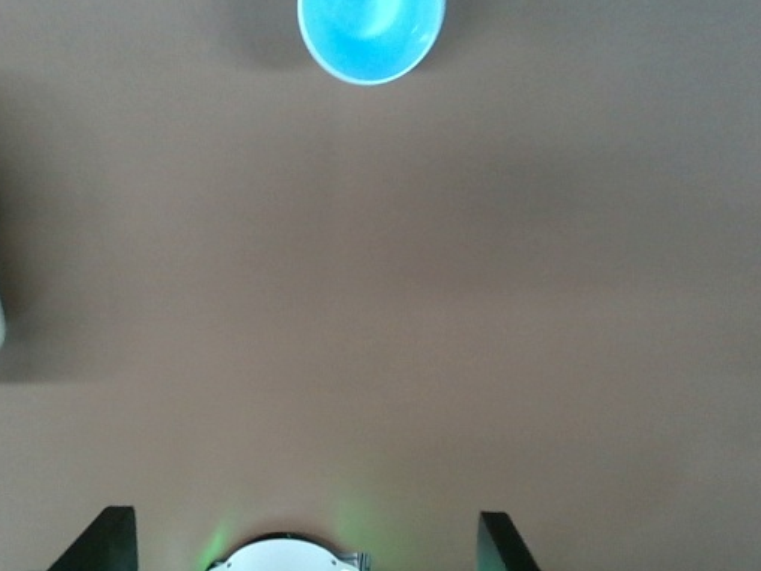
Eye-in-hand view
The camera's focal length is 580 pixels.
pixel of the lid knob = not in the image
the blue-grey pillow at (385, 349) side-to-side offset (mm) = not in the image
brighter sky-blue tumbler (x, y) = (370, 15)
